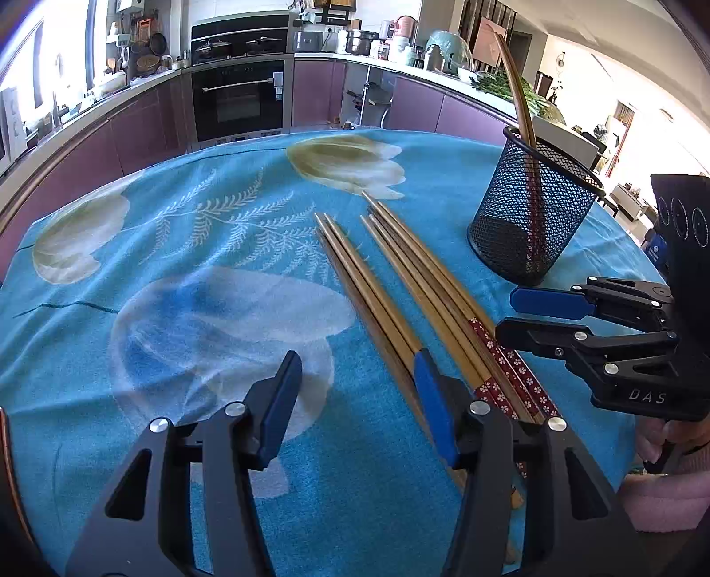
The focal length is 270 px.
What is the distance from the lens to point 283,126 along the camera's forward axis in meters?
2.00

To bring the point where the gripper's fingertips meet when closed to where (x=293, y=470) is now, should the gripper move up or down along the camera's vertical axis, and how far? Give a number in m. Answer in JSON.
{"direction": "down", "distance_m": 0.042}

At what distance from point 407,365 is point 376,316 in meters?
0.03

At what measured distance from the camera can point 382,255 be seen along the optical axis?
184 millimetres

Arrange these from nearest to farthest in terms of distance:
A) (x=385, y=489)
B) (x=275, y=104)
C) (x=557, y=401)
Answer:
1. (x=385, y=489)
2. (x=557, y=401)
3. (x=275, y=104)

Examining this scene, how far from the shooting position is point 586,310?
0.13m

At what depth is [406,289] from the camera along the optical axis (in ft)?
0.55

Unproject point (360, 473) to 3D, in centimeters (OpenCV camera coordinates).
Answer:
(0.1, 7.9, 9.7)

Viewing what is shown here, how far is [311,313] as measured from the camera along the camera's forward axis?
147 mm

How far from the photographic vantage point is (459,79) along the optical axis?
0.86m

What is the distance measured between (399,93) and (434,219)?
4.225 ft

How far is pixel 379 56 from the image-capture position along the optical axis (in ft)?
4.40

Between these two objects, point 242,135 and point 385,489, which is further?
point 242,135

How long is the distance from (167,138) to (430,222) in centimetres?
192.2

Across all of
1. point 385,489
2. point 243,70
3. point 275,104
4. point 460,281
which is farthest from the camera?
point 275,104

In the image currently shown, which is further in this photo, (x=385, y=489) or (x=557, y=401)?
(x=557, y=401)

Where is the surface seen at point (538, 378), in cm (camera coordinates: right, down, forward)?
(11.0, 5.6, 13.3)

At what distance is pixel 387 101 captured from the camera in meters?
1.35

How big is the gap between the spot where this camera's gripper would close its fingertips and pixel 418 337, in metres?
0.04

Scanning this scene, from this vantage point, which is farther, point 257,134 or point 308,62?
point 257,134

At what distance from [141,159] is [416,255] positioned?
53.86 inches

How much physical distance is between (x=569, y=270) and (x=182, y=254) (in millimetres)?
332

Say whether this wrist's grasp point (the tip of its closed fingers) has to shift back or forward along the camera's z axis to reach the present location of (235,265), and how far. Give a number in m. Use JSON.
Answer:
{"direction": "forward", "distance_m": 0.029}

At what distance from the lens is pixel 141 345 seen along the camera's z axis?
0.11m

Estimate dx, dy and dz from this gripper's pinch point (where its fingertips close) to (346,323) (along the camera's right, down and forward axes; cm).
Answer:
(-0.6, -1.5, 1.5)

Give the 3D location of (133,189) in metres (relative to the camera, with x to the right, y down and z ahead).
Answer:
(-0.221, -0.096, 0.188)

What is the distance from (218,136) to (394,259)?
2389mm
